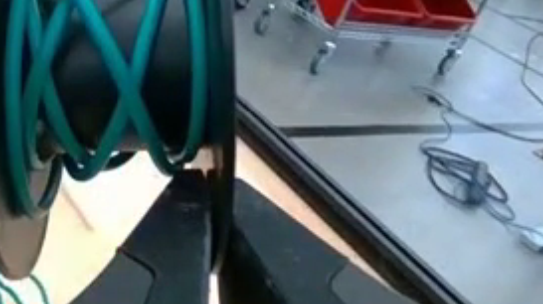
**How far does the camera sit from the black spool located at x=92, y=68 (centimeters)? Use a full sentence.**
Looking through the camera, the black spool located at x=92, y=68 is about 10.7 centimetres away.

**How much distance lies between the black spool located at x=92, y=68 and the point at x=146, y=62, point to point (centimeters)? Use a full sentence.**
The vector from the black spool located at x=92, y=68 to the point at x=146, y=62 has a length of 1.0 centimetres.

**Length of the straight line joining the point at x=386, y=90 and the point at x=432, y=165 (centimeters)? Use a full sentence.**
Going straight from the point at x=386, y=90 to the point at x=432, y=165 covers 73.3 centimetres.

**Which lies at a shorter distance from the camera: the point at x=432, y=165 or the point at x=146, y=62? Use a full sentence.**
Between the point at x=432, y=165 and the point at x=146, y=62, the one more in the foreground is the point at x=146, y=62.

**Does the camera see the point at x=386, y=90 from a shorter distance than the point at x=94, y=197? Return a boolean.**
false

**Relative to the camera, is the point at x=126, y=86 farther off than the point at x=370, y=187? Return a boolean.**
false

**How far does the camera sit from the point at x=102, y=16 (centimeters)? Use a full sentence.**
The point at x=102, y=16 has a depth from the camera of 10.8 centimetres.

